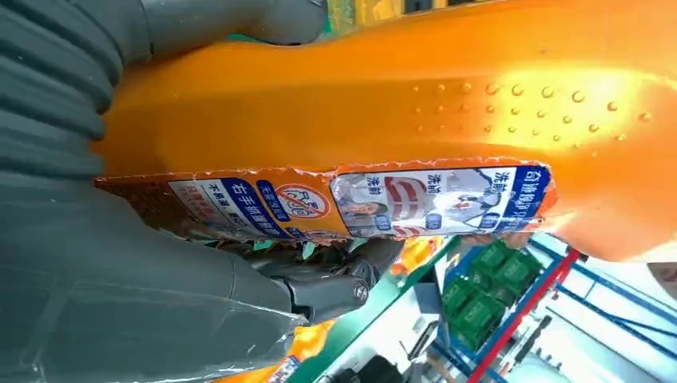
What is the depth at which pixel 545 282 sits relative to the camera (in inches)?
106.80

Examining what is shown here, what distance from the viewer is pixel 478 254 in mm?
3105

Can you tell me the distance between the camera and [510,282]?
2.85 metres

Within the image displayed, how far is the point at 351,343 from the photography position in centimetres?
77.7

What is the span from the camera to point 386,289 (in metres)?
0.77

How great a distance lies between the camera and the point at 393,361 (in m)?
1.08

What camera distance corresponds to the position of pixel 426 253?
646mm
